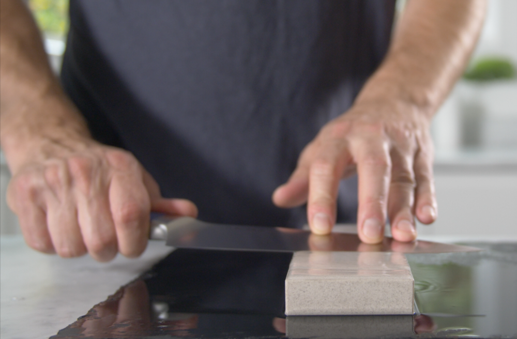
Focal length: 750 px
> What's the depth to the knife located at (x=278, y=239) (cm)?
48.6 centimeters
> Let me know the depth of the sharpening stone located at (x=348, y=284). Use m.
0.391 meters
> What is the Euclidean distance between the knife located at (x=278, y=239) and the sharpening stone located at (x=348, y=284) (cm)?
10.2 centimeters
